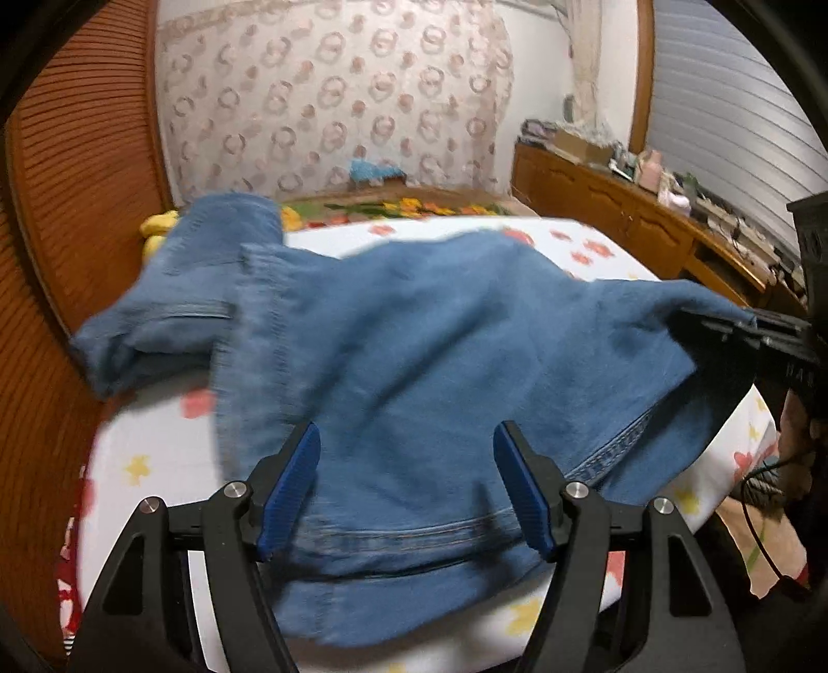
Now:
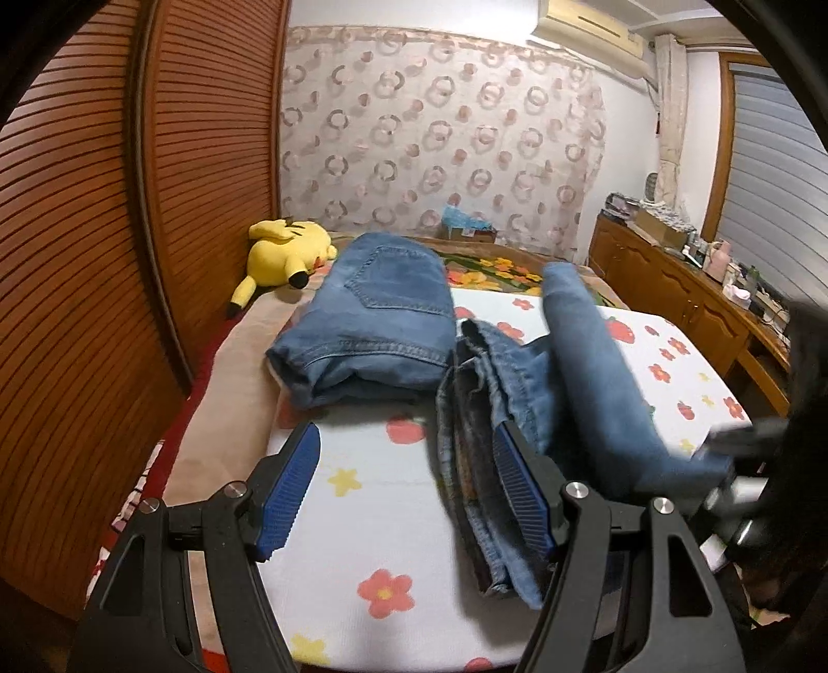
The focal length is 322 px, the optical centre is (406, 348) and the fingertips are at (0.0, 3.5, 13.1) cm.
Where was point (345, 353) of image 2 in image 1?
[126, 330]
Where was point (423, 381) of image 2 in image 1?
[203, 340]
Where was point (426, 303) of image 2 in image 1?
[231, 253]
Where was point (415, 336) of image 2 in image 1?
[196, 292]
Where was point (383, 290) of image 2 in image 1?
[194, 253]
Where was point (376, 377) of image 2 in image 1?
[155, 348]
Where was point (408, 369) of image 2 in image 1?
[182, 331]
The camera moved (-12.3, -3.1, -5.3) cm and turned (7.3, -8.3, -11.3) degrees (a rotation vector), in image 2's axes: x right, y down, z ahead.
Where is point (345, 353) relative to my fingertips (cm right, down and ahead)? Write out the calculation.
In image 1: (126, 330)
Lens distortion: too large to triangulate
Depth ≈ 24.1 cm
Right of the camera = (x - centre x) * depth / focal length = (345 - 406) * 24.1 / 322 = -4.6 cm
Down from the camera = (y - centre y) * depth / focal length = (353 - 348) * 24.1 / 322 = 0.4 cm
Offset = (right, down, depth) - fingertips = (-4.6, 0.4, 24.1) - (0.0, 3.5, 13.1) = (-4.6, -3.1, 11.0) cm
Between the fingers? no
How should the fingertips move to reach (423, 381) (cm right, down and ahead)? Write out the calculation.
In image 1: (203, 340)
Lens distortion: too large to triangulate
Depth ≈ 25.2 cm
Right of the camera = (x - centre x) * depth / focal length = (423 - 406) * 25.2 / 322 = 1.3 cm
Down from the camera = (y - centre y) * depth / focal length = (381 - 348) * 25.2 / 322 = 2.6 cm
Offset = (right, down, depth) - fingertips = (1.3, 2.6, 25.2) - (0.0, 3.5, 13.1) = (1.3, -0.9, 12.1) cm
Between the fingers? no
